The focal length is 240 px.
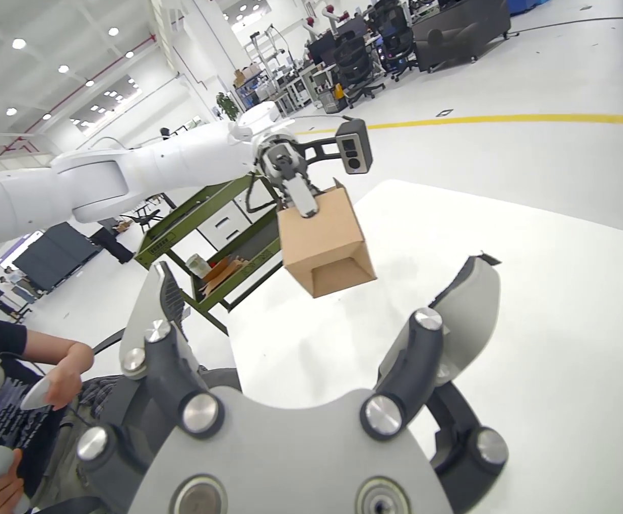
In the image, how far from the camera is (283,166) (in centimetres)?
27.3

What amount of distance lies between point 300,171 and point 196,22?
5397 millimetres

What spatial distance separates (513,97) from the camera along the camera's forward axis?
5.186 ft

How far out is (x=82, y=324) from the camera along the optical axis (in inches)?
102.33

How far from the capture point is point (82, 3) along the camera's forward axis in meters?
2.822

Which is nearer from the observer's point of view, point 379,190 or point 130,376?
point 130,376

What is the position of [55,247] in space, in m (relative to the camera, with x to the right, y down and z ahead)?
(-4.005, -0.140, 3.408)

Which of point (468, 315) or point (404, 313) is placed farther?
point (404, 313)

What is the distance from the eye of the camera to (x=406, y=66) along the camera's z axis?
2947 millimetres

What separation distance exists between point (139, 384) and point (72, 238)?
5.102 meters

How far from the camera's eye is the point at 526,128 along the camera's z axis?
1327mm

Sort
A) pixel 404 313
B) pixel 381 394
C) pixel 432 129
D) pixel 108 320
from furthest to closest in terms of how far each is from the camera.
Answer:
1. pixel 108 320
2. pixel 432 129
3. pixel 404 313
4. pixel 381 394

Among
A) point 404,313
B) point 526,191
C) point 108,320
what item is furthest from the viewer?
point 108,320

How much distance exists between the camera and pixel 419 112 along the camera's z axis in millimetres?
2113

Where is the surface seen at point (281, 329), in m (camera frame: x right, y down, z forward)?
(-0.065, 0.150, 0.514)

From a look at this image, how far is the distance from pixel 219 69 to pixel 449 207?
517.1 centimetres

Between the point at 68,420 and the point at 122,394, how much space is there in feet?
2.708

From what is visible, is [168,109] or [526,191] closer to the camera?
[526,191]

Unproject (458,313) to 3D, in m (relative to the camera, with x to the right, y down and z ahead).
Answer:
(0.049, 0.019, 0.082)

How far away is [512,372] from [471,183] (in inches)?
50.48

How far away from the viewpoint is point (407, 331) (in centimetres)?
8.1

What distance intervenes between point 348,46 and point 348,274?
340.1 cm

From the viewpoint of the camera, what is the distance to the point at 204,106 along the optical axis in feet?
15.484
